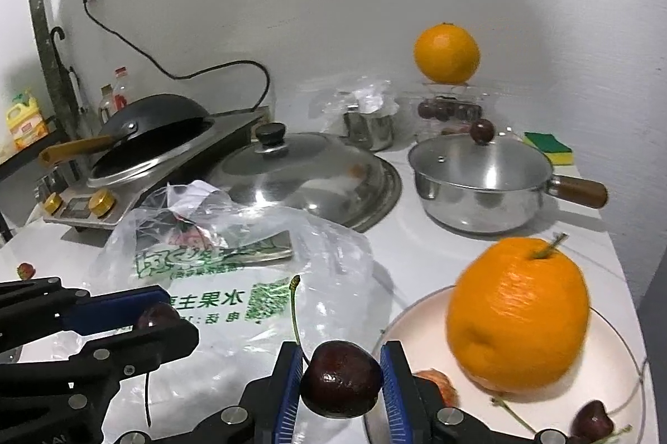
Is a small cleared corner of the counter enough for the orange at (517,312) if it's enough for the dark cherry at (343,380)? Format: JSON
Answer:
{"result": "no"}
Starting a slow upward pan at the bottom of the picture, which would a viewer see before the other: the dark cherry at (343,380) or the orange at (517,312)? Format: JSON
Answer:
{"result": "the dark cherry"}
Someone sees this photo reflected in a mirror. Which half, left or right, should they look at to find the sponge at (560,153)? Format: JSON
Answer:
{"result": "left"}
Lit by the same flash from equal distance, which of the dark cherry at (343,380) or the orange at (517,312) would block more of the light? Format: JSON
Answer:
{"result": "the orange"}
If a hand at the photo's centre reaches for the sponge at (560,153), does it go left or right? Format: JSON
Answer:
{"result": "right"}
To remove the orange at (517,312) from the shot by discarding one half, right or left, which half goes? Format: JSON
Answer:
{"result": "right"}
